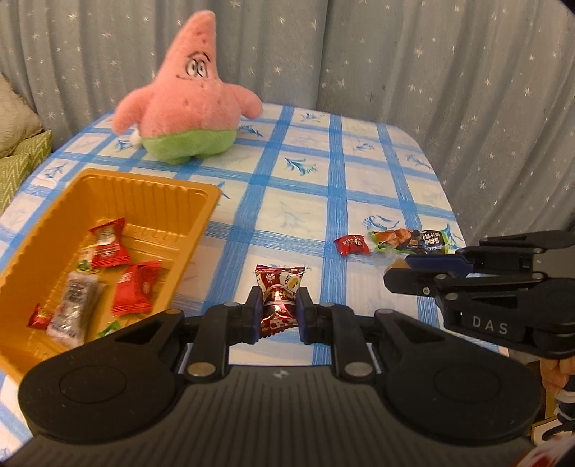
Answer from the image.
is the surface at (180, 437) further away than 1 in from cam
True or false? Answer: true
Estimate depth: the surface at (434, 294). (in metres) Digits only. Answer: 0.140
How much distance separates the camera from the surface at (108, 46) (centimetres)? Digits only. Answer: 54.0
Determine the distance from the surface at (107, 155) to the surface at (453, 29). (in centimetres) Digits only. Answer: 81.0
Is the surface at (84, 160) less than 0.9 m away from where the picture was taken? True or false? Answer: true
